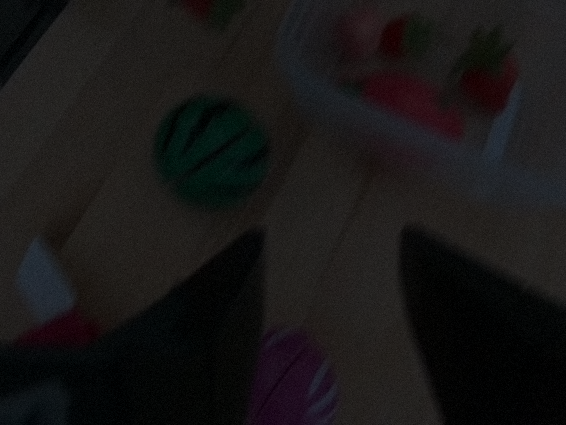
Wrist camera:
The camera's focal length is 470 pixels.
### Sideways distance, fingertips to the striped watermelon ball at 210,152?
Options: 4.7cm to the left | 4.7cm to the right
4.7cm to the left

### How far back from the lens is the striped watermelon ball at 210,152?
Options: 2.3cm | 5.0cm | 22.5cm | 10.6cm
22.5cm

